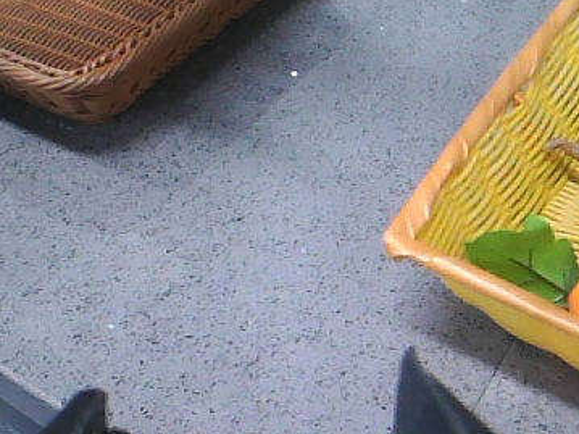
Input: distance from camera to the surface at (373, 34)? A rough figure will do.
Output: 598 millimeters
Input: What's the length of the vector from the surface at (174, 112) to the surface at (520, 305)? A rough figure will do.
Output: 289 millimeters
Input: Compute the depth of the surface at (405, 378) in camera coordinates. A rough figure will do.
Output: 114 millimeters
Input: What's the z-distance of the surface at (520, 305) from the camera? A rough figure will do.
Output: 331 millimeters
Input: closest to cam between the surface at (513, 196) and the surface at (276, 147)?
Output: the surface at (513, 196)
